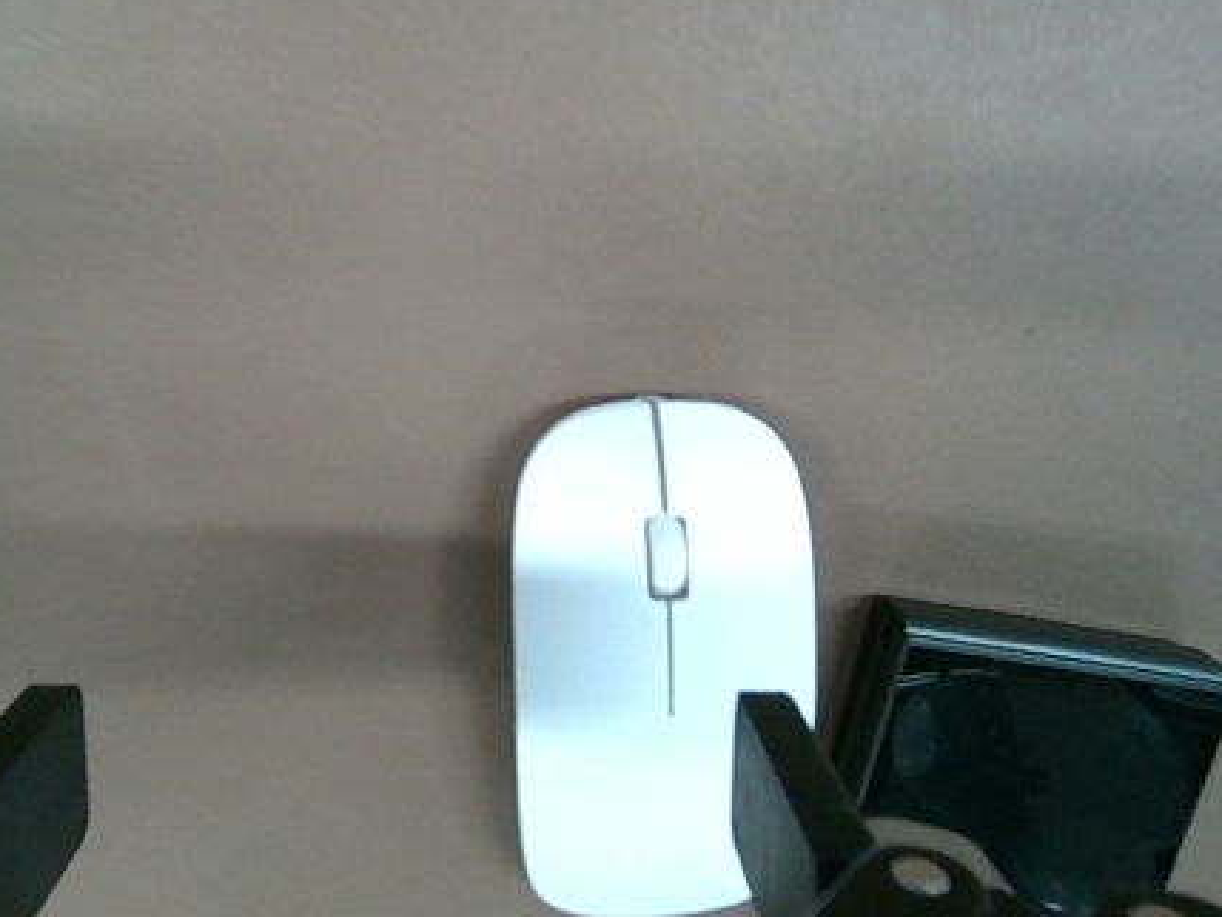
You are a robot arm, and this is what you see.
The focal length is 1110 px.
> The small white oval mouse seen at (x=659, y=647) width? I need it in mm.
My estimate is 55 millimeters.
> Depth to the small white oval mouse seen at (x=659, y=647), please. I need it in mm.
I'd estimate 203 millimeters.
